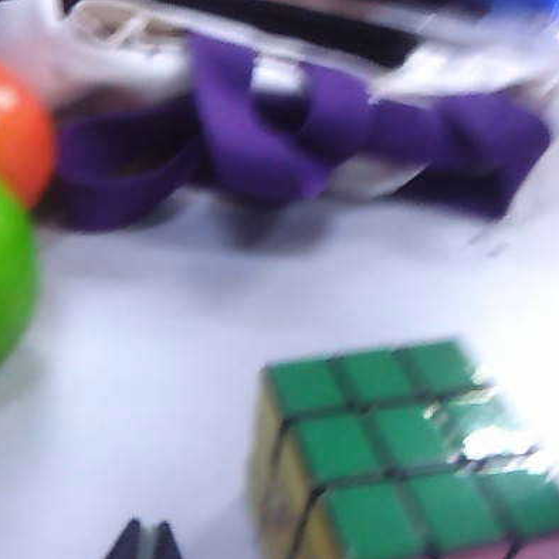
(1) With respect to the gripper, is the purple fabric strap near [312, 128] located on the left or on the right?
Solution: The purple fabric strap near [312, 128]? right.
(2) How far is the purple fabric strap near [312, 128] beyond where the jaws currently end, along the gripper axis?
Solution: 8.6 inches or so.
